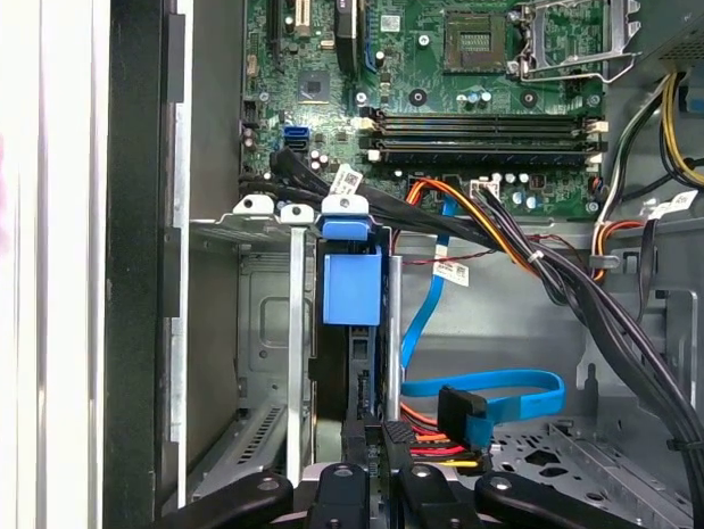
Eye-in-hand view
Out of point column 126, row 358 and point column 412, row 358, which is closer in?
[A] point column 412, row 358 [B] point column 126, row 358
[B]

What's the 3D distance point column 673, row 497 to point column 126, row 358?
[A] 0.27m [B] 0.43m
[A]

Where along the depth axis is point column 502, row 175, counting from the camera?
[A] 0.45m [B] 0.67m [C] 0.31m
[C]

Determine whether point column 687, row 139 is positioned farther from the camera than point column 399, row 273.
[A] No [B] Yes
[B]

